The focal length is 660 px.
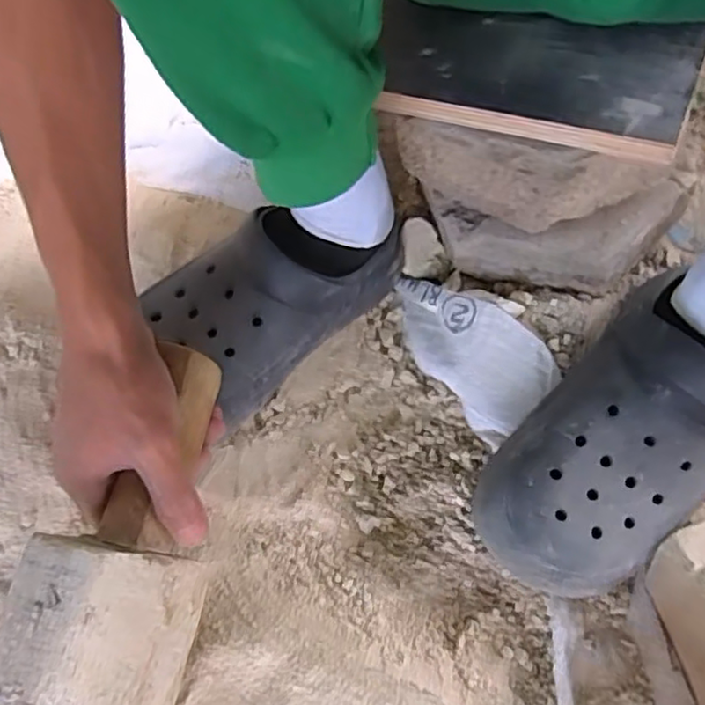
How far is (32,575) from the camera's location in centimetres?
31.3

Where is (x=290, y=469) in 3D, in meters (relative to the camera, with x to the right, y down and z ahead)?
(-0.044, 0.084, 0.470)

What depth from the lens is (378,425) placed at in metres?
0.511

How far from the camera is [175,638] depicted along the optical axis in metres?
0.362

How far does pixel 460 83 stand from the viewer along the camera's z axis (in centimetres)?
44.9

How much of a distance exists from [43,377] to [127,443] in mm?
180

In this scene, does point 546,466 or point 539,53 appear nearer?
point 546,466

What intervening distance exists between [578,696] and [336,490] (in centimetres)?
20.4

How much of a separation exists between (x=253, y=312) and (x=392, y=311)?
0.147 meters

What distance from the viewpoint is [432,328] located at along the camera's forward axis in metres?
0.524

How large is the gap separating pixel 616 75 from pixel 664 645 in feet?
1.205

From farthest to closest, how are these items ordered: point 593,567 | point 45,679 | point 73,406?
point 593,567
point 73,406
point 45,679

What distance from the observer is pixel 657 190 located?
1.593ft

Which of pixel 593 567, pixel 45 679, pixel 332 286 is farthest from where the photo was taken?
pixel 332 286

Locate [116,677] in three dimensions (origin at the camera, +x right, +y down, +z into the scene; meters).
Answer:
(-0.115, 0.159, 0.321)

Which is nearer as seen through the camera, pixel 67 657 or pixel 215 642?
pixel 67 657

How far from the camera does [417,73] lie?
18.14 inches

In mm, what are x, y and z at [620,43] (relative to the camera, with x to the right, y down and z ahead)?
(180, -208, 446)

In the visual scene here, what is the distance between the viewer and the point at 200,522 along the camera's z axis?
35.2 cm

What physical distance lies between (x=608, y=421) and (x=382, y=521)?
0.559ft

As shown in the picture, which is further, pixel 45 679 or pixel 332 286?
pixel 332 286

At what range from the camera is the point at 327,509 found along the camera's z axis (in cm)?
46.2

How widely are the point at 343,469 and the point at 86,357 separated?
0.206m
